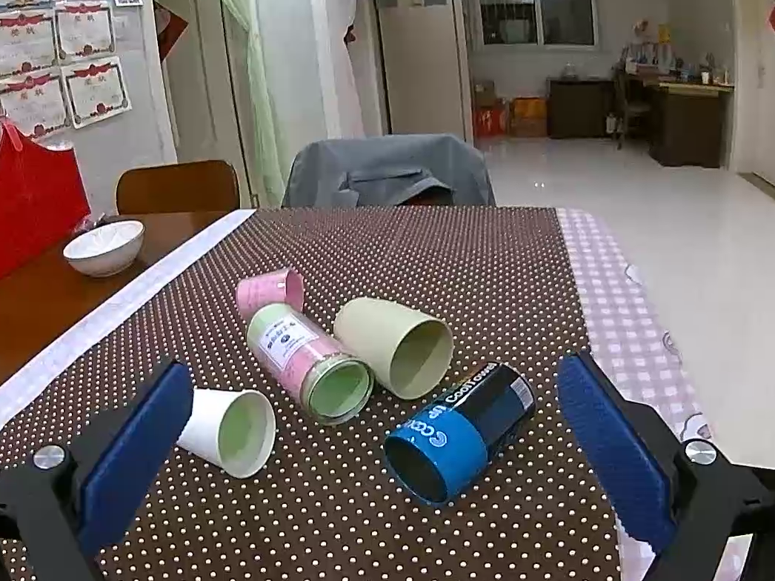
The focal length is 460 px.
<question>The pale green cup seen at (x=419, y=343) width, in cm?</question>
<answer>Around 6.6 cm</answer>
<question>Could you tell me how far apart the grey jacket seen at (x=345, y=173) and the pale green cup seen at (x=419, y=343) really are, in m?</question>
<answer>Around 0.751 m</answer>
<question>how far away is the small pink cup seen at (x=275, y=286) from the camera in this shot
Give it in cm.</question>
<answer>Around 52.0 cm</answer>
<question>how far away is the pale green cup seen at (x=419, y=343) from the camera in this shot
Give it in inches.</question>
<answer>Around 16.9 in</answer>
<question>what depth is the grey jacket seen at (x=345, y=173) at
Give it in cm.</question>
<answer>Around 112.5 cm</answer>
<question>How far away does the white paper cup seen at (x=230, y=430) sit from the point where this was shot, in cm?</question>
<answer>Around 33.0 cm</answer>
